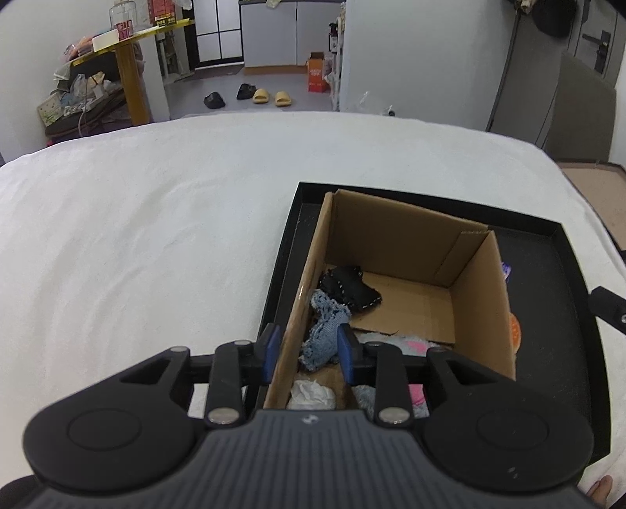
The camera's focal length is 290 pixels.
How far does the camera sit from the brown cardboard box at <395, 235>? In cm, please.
I'd estimate 25.7 cm.

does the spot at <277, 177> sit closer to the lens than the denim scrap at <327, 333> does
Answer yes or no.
No

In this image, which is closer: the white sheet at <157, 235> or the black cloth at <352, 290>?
Closer: the black cloth

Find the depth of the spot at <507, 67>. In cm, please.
Looks like 108.9 cm.

